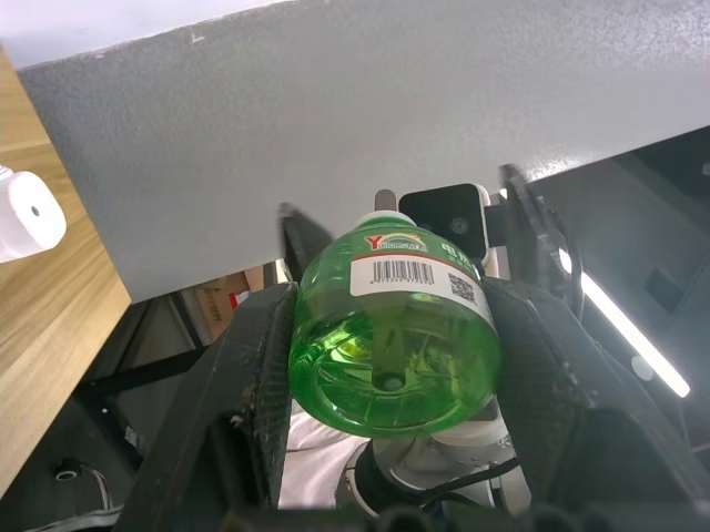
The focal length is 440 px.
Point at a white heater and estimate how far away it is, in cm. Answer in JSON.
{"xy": [27, 214], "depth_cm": 30.9}
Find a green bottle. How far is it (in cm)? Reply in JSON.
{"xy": [395, 334], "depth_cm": 7.8}
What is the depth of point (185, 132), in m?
0.685
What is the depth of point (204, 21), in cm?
61.5
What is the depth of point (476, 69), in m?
0.726
